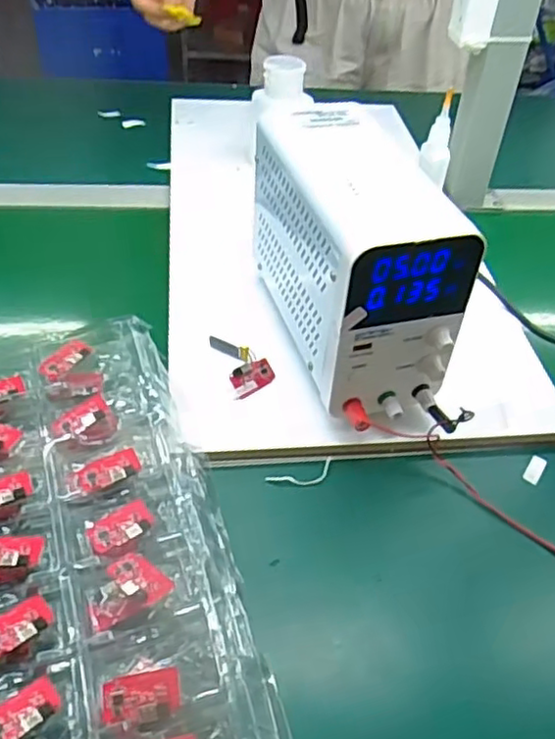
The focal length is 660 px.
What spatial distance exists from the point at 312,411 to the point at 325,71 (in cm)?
80.2

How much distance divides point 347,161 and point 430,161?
29.8cm

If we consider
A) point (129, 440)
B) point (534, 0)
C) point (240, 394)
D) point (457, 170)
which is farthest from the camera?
point (457, 170)

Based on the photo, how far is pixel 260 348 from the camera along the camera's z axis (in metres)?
0.513

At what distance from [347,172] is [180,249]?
0.238 metres

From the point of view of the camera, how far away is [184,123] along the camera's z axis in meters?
0.840

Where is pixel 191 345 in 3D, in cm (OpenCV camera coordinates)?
(-6.7, -1.9, 51.6)

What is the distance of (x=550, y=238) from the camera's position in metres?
0.730

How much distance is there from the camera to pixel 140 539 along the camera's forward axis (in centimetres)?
37.5

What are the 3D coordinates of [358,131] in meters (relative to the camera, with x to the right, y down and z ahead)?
(0.060, -0.174, 0.485)

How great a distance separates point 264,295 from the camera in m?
0.552

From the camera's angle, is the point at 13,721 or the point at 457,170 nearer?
the point at 13,721

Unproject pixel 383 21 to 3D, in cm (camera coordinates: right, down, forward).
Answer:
(16.5, -53.8, 102.7)

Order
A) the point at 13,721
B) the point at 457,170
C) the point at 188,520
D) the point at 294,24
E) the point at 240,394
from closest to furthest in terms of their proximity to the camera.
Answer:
the point at 13,721, the point at 188,520, the point at 240,394, the point at 457,170, the point at 294,24

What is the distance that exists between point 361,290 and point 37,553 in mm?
237

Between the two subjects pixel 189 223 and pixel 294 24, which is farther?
pixel 294 24

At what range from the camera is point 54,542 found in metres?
0.372

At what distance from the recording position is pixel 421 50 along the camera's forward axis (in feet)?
3.406

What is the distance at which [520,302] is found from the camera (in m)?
0.790

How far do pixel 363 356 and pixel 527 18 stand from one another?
415mm

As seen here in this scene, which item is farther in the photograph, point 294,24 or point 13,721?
point 294,24

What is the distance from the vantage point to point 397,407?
45.3 centimetres

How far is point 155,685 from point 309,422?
8.35 inches
